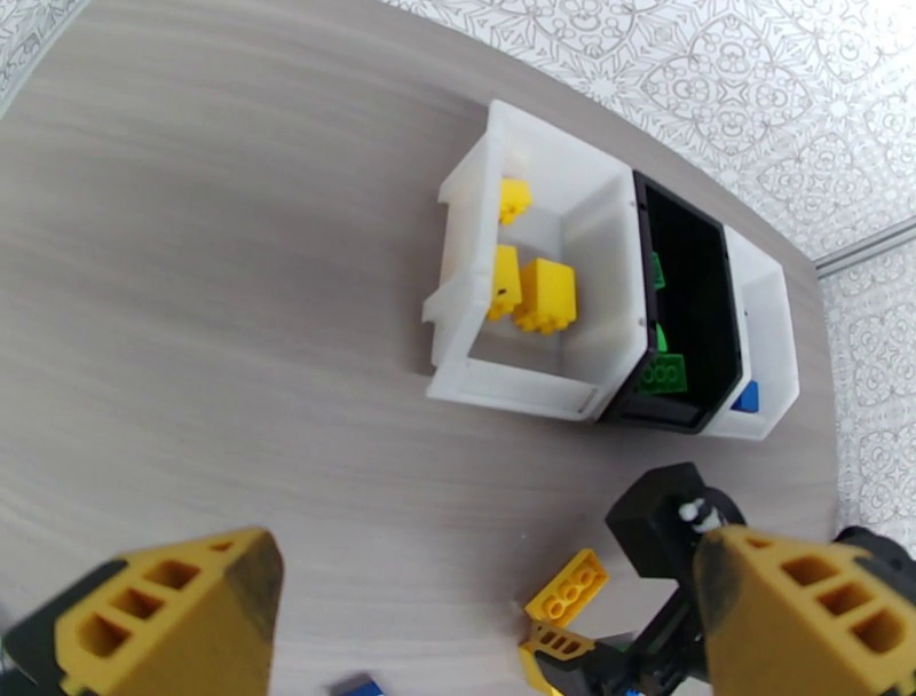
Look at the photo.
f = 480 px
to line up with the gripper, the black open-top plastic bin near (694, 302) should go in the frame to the left.
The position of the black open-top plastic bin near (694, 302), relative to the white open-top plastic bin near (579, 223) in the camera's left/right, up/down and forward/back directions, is 110 millimetres to the right, 58 millimetres down and 28 millimetres forward.
